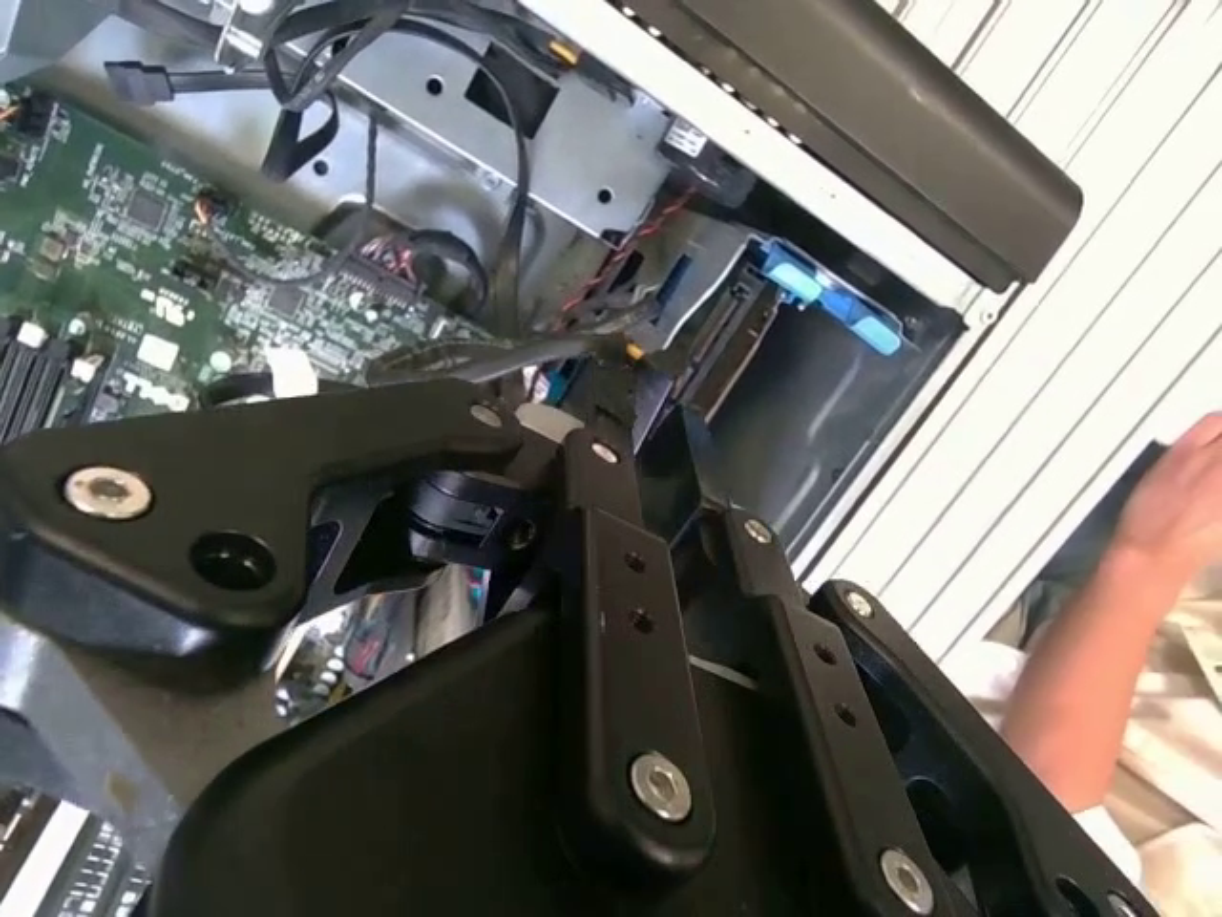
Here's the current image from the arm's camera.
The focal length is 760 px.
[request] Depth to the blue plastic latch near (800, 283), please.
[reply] 20.7 cm
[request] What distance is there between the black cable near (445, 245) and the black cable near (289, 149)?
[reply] 8.7 cm
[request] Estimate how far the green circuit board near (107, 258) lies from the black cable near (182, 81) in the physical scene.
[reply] 7.6 cm
